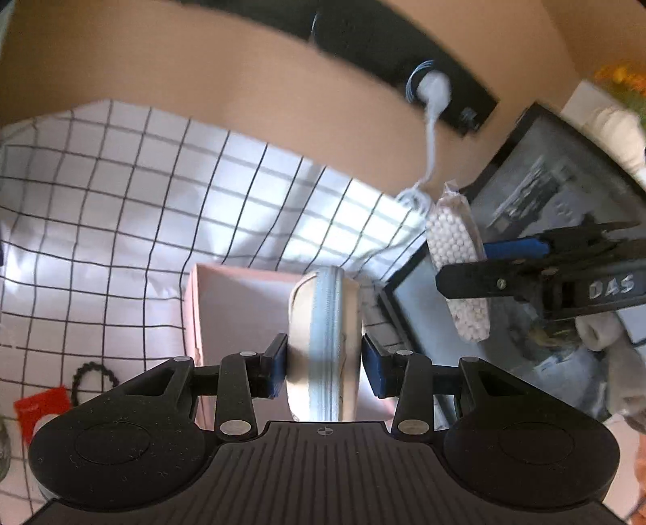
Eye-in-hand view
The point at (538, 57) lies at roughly 11.0 inches from the camera.
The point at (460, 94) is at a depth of 12.4 inches.
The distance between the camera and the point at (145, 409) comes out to 2.4 inches.
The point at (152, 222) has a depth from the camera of 11.4 inches.
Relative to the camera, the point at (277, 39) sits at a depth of 9.3 inches.
